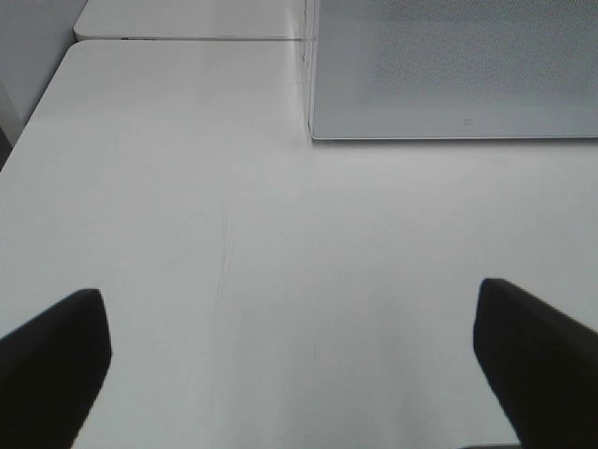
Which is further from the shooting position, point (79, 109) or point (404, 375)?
point (79, 109)

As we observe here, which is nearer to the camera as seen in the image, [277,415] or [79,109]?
[277,415]

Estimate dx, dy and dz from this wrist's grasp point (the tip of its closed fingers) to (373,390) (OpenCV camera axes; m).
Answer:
(0.059, 0.113, 0.240)

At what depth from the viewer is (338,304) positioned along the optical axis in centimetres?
41.1

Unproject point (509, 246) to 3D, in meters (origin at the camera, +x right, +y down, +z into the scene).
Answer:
(0.207, 0.041, 0.453)

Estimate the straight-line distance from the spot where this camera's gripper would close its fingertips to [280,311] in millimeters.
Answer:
293

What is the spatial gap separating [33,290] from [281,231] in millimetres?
233

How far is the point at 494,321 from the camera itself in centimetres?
11.2

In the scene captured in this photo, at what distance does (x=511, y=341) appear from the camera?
105 millimetres

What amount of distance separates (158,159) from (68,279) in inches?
6.73

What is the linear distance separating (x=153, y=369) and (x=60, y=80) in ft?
1.517

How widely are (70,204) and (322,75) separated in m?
0.298

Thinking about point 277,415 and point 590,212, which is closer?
point 277,415

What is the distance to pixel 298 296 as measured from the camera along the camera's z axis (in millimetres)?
416

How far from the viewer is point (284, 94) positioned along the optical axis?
625 mm

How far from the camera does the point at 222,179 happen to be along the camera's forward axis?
0.517 m

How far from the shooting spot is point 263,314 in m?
0.404

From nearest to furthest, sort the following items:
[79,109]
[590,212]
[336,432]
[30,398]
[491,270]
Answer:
[30,398], [336,432], [491,270], [590,212], [79,109]

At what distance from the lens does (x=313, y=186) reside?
0.510 m

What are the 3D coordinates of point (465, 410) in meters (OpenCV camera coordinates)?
(0.127, 0.156, 0.352)

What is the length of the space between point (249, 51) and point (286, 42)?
6.1cm

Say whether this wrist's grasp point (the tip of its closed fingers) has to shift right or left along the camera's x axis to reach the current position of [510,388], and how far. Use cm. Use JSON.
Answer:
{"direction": "right", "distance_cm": 4.9}

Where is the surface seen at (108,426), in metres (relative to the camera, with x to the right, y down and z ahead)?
(-0.139, 0.164, 0.344)

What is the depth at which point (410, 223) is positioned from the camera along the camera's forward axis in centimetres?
47.4

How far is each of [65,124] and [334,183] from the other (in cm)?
34.7

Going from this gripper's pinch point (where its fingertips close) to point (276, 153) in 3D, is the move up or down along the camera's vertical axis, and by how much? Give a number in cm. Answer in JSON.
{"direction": "up", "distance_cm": 9.1}

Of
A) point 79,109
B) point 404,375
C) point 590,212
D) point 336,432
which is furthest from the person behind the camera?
point 79,109
